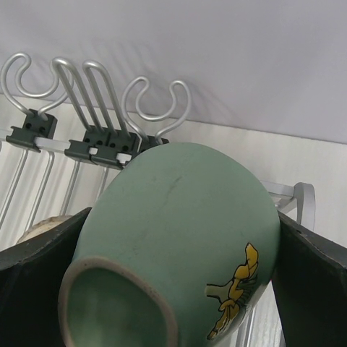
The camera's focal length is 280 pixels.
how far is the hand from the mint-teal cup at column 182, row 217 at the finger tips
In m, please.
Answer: 0.059
